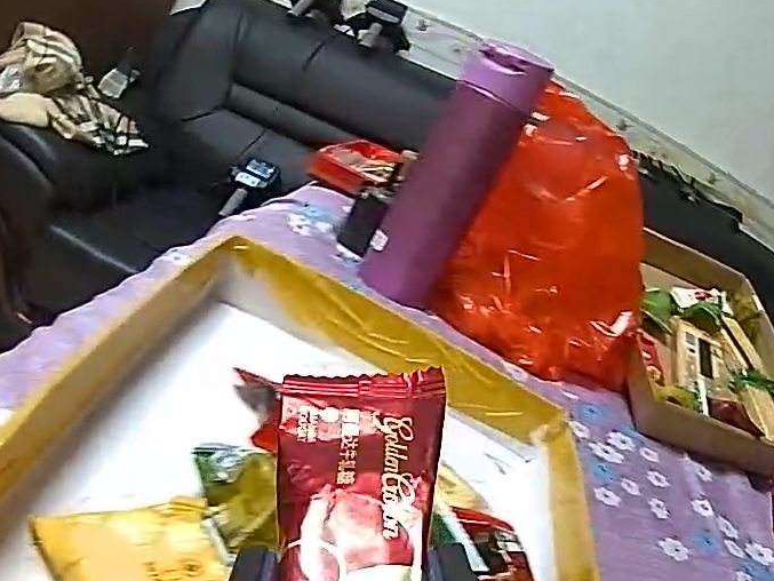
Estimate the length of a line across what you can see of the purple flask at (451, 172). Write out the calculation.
True size ~ 6.0 cm
Edge pixels: (418, 154), (488, 192)
Size in pixels = sqrt((488 - 418)**2 + (192 - 154)**2) = 80 px
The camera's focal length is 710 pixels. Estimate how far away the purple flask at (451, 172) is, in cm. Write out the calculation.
Depth = focal length * true size / size in pixels = 710 * 6.0 / 80 = 53.2 cm
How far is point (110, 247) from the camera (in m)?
1.229
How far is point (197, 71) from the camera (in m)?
1.580
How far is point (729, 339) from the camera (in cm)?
65.4
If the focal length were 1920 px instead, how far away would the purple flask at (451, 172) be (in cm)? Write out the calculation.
Depth = focal length * true size / size in pixels = 1920 * 6.0 / 80 = 144.0 cm
